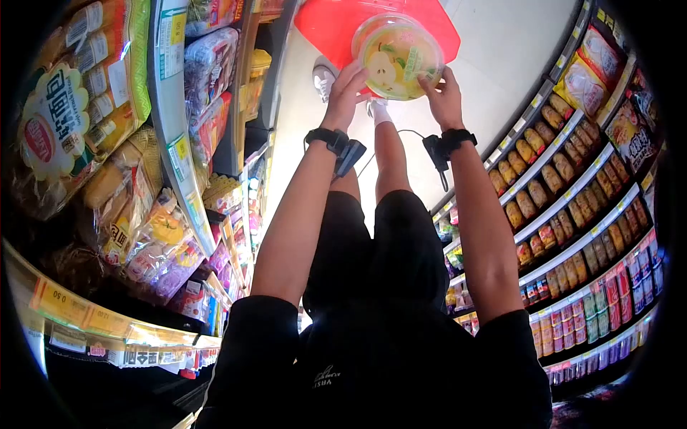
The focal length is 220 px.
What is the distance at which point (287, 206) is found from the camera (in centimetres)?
29.1

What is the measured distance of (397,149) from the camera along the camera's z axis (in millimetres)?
766

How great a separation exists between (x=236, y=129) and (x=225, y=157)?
0.13 meters

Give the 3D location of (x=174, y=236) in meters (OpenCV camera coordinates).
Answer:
(-0.312, 0.057, 0.338)

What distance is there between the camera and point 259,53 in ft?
2.00

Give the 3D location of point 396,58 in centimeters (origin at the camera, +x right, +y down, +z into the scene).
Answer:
(11.3, -27.9, 33.4)

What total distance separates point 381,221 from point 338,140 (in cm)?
33.9

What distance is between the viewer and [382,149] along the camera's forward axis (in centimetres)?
78.7

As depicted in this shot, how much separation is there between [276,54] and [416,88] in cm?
58.1

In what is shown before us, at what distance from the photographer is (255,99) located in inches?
30.70

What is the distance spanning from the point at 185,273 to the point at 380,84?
2.049 ft

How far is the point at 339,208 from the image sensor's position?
0.68 metres

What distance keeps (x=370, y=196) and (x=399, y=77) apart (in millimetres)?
430

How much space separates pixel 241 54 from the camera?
401mm

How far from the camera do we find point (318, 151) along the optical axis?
0.31 meters

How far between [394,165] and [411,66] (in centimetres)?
41.2

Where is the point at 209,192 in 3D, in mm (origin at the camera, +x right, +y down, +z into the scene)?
(-484, -51, 741)

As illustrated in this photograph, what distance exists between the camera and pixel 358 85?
31.5 cm
